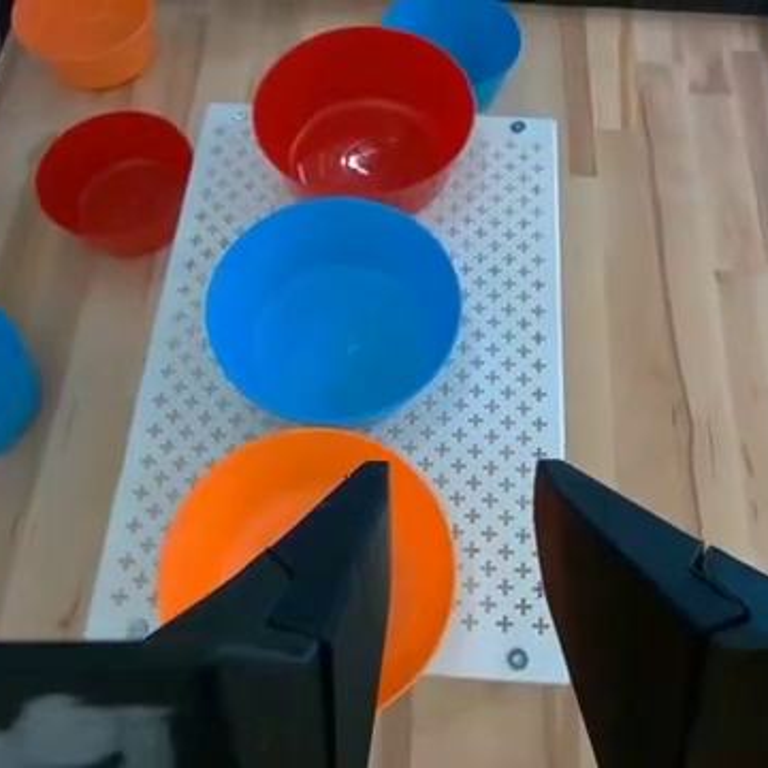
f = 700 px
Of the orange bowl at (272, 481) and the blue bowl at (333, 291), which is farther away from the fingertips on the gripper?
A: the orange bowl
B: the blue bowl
B
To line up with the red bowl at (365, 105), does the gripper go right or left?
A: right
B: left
B
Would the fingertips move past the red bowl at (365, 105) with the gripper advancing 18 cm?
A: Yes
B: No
B
